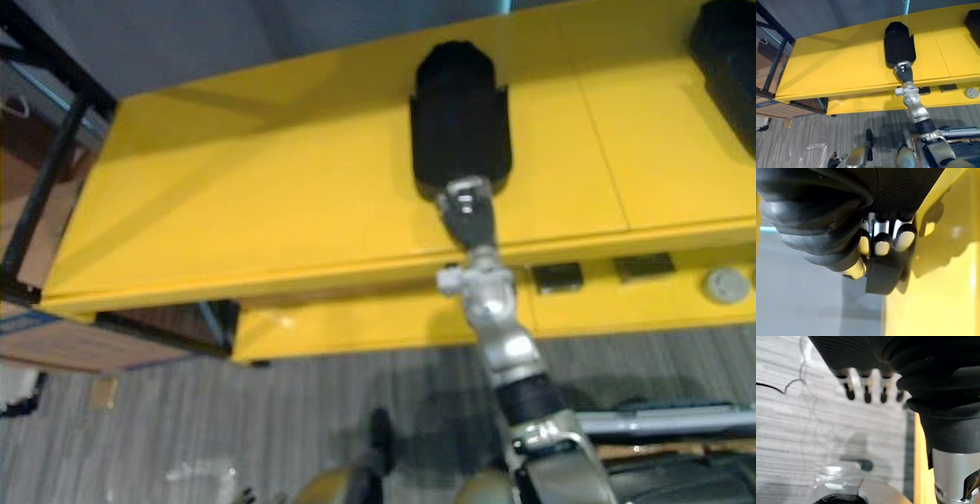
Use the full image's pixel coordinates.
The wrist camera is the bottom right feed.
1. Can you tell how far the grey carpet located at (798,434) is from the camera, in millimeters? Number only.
524
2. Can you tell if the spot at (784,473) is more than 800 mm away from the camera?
No.
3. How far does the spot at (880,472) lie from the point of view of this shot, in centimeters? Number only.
58.5
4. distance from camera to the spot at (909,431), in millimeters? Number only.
693
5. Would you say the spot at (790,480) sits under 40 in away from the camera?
Yes.
